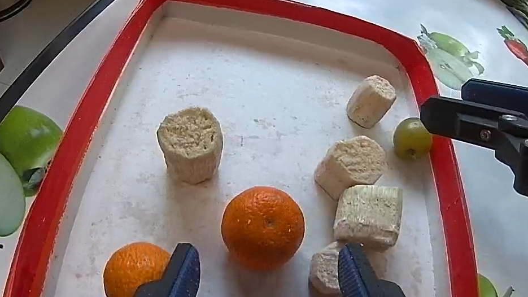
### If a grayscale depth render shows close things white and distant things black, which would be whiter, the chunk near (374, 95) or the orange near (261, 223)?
the orange

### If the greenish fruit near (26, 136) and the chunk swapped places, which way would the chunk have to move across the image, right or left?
left

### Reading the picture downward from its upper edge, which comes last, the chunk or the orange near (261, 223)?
the orange

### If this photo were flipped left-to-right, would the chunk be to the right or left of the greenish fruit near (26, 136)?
left

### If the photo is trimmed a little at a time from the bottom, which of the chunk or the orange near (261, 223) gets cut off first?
the orange

